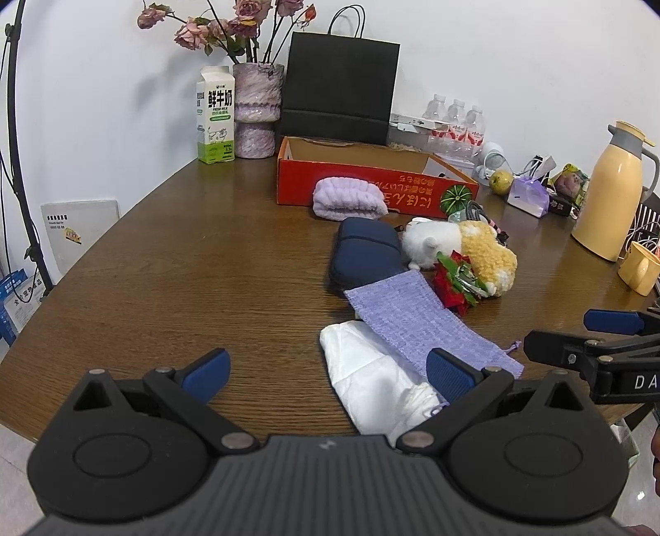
Which is the closer of the two, the black paper carrier bag at pixel column 340, row 88 or the open red cardboard box at pixel column 295, row 175? Format: JSON
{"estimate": "open red cardboard box"}

camera distance: the point at column 178, row 504 less than the rolled lilac fleece towel at pixel column 347, row 199? Format: JSON
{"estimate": true}

Measured from the camera, is the brown wood-grain table at pixel column 164, row 267 farther than the crumpled white cloth pouch at pixel column 366, row 379? Format: JSON
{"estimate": true}

Give me the depth of the point at column 307, row 110. [mm] Format: JSON
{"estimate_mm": 645}

Along the viewing direction, how far away is the point at column 238, row 126, in mm? Format: JSON
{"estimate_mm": 662}

Camera distance of the point at column 475, row 139, in mm? Format: JSON
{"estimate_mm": 740}

At what distance from the camera does the point at column 363, row 261 appear, in mm? Format: JSON
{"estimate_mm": 286}

